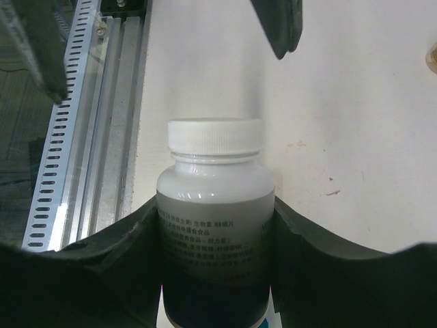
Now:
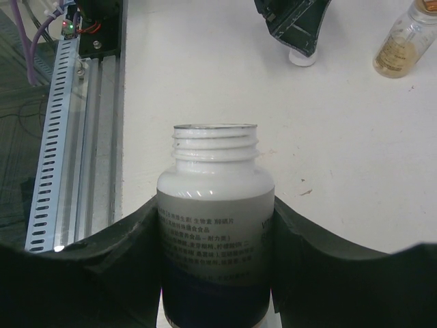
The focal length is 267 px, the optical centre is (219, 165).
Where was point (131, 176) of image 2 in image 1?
[146, 152]
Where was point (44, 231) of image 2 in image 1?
[49, 199]
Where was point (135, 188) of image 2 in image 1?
[149, 166]
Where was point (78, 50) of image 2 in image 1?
[99, 6]
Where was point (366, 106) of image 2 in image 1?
[411, 106]
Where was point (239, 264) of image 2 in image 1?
moved
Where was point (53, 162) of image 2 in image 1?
[64, 126]
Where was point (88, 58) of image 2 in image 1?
[110, 16]
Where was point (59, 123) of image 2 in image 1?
[73, 85]
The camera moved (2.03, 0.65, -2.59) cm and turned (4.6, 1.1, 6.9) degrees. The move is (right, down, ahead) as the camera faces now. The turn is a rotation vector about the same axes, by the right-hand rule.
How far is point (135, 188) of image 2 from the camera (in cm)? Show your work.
Same point in image 1: (149, 166)
Lens distortion: small
With the camera's turn undone = (149, 166) rotated by (-4.6, -1.1, -6.9) degrees = (145, 196)
Disparity in x = 145 - 135 = 10 px
Pixels from centre = 145 - 219 = -74 px
Depth = (focal length · move right - pixels from centre · move ahead) / disparity = (267 · 2.03 - (-74) · (-2.59)) / 10 = (542.01 - 191.66) / 10 = 350.35 / 10 = 35.0 cm
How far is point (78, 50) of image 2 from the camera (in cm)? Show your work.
Same point in image 1: (99, 6)
Lens distortion: small
With the camera's turn undone = (99, 6) rotated by (-4.6, -1.1, -6.9) degrees = (81, 47)
Disparity in x = 81 - 78 = 3 px, too small to triangulate
Estimated depth ≈ 45.3 cm
